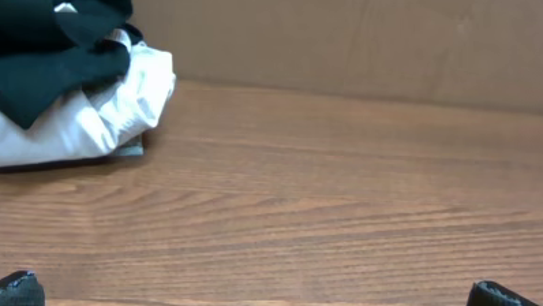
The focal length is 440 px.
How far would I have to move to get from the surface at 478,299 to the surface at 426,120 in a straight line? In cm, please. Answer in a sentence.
The segment joining the surface at 478,299 and the surface at 426,120 has a length of 56.0 cm.
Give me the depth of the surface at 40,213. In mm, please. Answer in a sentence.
The z-distance from the camera to the surface at 40,213 is 343 mm.
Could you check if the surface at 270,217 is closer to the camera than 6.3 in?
Nope.
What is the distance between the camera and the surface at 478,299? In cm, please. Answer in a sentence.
From the viewpoint of this photo, the surface at 478,299 is 9.4 cm away.
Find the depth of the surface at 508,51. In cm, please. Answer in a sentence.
From the viewpoint of this photo, the surface at 508,51 is 64.5 cm away.
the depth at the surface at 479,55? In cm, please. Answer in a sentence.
Measured from the camera, the surface at 479,55 is 64.2 cm away.
